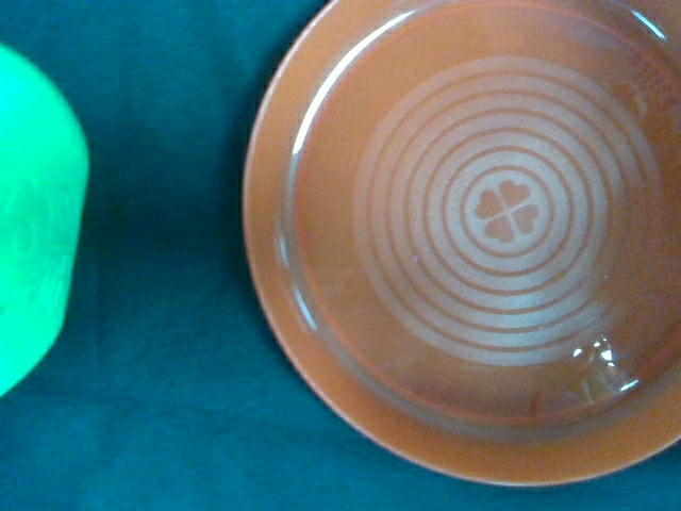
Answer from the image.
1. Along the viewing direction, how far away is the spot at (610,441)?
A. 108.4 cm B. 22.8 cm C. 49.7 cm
B
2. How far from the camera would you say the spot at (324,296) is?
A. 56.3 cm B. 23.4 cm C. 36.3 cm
B
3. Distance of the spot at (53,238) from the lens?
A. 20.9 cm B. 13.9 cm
A
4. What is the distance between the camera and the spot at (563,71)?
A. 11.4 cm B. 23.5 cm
B
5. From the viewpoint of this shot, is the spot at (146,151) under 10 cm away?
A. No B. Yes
A
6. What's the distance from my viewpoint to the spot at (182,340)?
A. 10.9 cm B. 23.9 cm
B
